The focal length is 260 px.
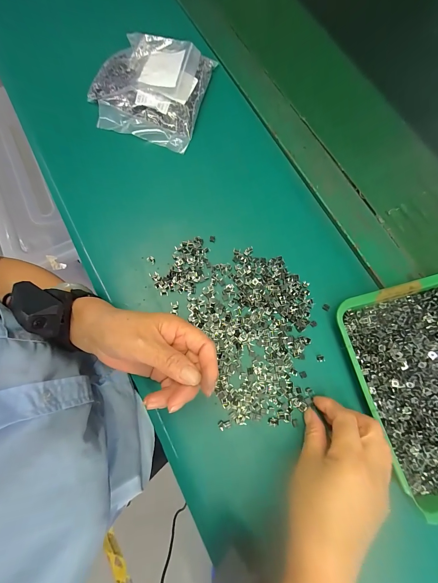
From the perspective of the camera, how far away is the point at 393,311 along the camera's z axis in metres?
0.291

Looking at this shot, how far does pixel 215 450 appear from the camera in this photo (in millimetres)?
262

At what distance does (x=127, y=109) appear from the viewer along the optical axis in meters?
0.350

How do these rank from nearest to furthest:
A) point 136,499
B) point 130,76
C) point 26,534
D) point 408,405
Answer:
point 26,534 → point 408,405 → point 130,76 → point 136,499

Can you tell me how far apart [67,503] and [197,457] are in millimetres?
113

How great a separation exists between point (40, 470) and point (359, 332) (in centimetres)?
32.1

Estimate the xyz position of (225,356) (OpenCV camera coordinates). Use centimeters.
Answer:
(0.7, 7.1, 28.2)

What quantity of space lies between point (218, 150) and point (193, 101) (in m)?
0.068

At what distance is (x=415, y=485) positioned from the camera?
251mm

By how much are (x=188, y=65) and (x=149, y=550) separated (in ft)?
4.125

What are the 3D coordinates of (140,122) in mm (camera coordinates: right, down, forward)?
(-107, -230, 353)

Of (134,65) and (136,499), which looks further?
(136,499)

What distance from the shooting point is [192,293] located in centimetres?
30.1

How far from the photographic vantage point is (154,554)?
83.9 cm

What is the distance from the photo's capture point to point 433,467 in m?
0.254

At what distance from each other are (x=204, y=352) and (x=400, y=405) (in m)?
0.213

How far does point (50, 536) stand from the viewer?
189 mm

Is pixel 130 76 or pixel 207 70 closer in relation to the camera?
pixel 130 76

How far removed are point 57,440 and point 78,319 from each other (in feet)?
0.348

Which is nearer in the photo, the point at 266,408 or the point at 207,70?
the point at 266,408

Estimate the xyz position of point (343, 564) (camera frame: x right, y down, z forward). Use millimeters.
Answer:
(85, 187, 177)

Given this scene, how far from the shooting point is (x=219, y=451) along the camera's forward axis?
10.30 inches

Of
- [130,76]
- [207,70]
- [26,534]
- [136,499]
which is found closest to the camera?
[26,534]
